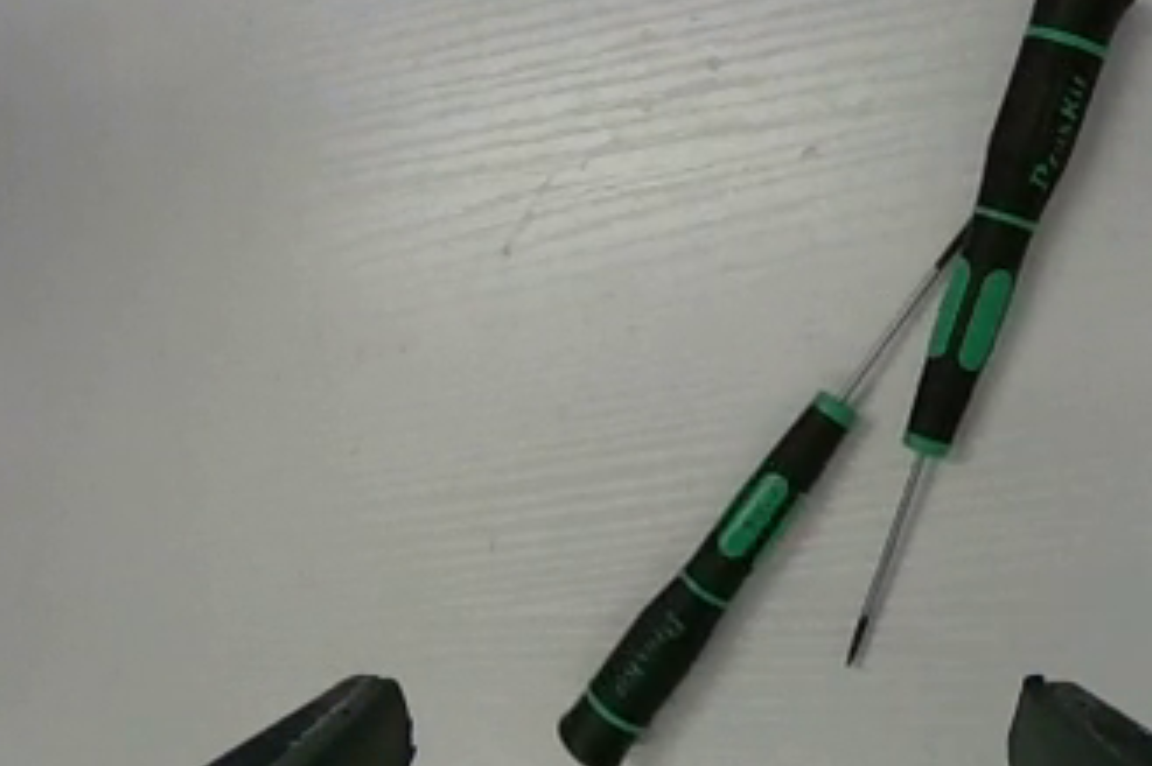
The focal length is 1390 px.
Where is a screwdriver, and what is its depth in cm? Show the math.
Position in the image: (663, 641)
Endpoints: (577, 760), (964, 232)
Size in pixels = √((964 - 577)² + (760 - 232)²) = 655 px
Real size ≈ 14.1 cm
Distance = focal length · real size / size in pixels = 1390 · 14.1 / 655 = 29.9 cm
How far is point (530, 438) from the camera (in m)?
0.319
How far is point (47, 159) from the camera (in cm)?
36.0
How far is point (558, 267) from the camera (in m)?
0.312
